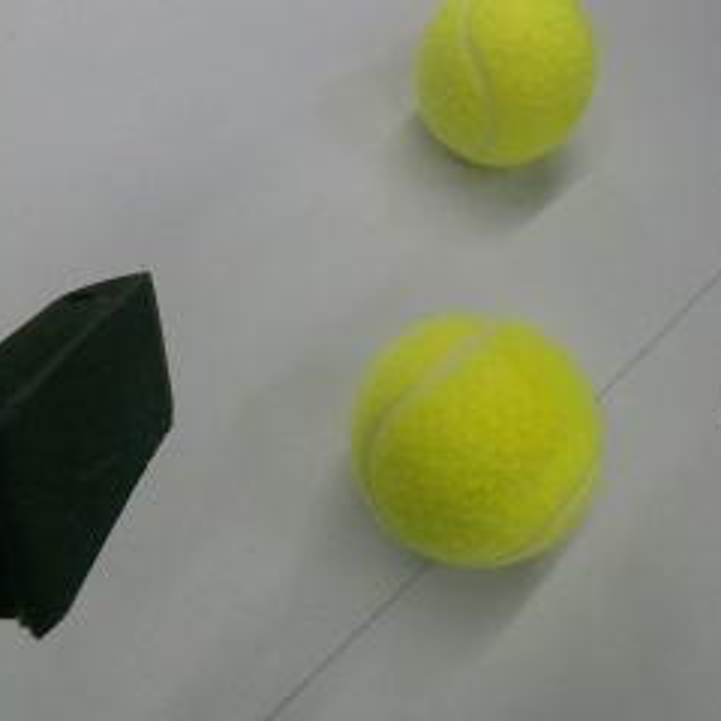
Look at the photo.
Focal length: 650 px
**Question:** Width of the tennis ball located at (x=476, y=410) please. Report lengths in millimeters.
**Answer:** 60 millimeters

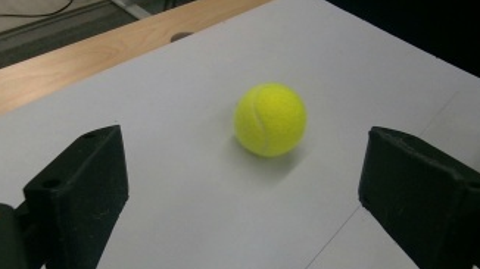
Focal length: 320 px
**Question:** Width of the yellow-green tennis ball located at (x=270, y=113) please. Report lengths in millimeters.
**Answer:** 61 millimeters

